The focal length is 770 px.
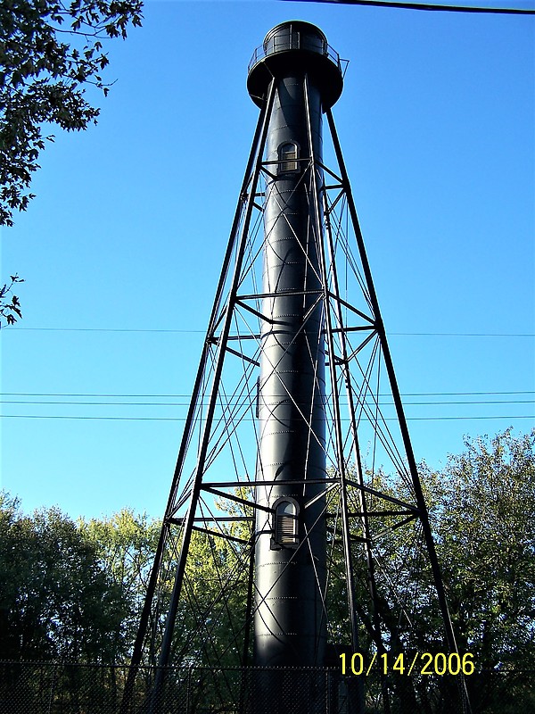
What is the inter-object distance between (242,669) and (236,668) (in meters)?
0.13

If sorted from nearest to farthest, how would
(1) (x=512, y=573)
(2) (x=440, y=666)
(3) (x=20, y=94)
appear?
(3) (x=20, y=94) < (2) (x=440, y=666) < (1) (x=512, y=573)

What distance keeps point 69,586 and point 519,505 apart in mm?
16444

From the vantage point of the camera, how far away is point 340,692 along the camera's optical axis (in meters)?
14.1

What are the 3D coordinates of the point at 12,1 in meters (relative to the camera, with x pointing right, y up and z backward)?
(-2.79, 3.89, -8.41)

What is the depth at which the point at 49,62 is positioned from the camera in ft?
30.3

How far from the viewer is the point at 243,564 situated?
17.5 metres

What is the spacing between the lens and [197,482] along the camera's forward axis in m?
15.4

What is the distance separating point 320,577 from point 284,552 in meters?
0.92

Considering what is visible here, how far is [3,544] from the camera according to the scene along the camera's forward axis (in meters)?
28.2

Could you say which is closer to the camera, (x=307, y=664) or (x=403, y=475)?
(x=307, y=664)

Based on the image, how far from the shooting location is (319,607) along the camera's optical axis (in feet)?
50.3

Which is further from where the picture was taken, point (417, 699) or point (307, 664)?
point (417, 699)

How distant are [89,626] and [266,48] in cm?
2097

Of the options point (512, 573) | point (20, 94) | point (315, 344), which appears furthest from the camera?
point (512, 573)

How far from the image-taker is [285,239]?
17938mm

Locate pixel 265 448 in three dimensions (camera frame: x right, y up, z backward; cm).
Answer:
(-5, -197, -1653)

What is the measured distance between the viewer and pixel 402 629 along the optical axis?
26.6 metres

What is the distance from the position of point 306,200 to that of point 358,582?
14518mm

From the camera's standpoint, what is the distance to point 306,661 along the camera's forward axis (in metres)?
14.7

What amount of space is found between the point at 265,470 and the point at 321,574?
2.40 meters

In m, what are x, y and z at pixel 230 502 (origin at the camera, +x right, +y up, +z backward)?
(-1.61, -6.35, -33.50)

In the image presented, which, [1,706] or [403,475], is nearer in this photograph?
[1,706]
